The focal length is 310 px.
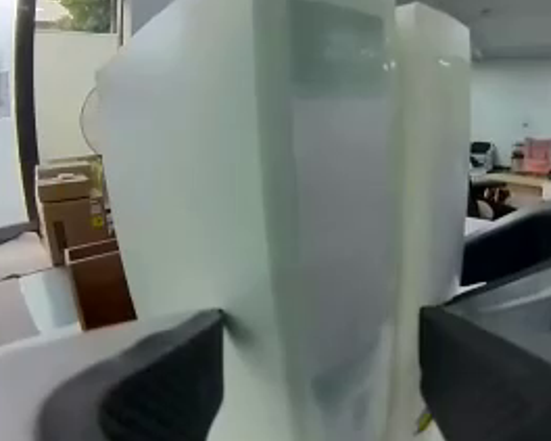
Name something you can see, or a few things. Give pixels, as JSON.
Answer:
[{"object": "pale green box", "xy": [280, 258]}]

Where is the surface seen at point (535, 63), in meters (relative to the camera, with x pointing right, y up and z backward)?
(5.448, 3.114, -4.677)

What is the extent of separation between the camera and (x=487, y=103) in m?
5.70

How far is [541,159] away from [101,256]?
729.3 centimetres

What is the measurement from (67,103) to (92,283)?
3.13 metres

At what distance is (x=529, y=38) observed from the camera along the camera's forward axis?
3.79 meters

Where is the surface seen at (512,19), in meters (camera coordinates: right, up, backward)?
(3.467, 2.850, -3.191)

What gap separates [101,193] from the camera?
95.92 inches

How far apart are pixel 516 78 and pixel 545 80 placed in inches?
25.27

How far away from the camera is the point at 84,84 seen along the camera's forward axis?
8.912 feet

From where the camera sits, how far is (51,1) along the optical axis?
2.25m

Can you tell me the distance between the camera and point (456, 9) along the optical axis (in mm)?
3207

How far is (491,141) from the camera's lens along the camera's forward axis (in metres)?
5.92

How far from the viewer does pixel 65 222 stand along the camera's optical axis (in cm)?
222.0
